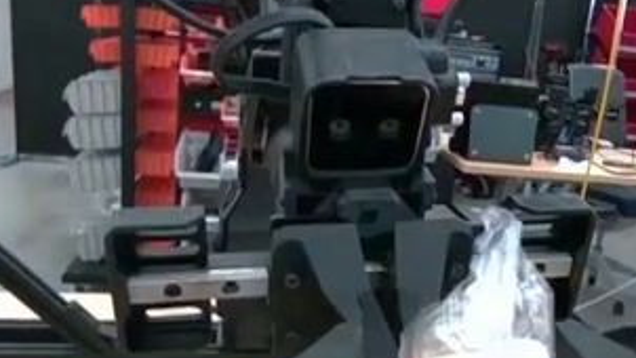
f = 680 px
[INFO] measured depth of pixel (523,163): 2.29 m
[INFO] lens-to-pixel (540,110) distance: 2.30 m
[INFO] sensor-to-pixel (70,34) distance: 4.04 m
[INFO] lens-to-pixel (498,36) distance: 5.01 m
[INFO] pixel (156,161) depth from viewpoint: 2.62 m
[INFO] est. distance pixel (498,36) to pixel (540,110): 2.88 m
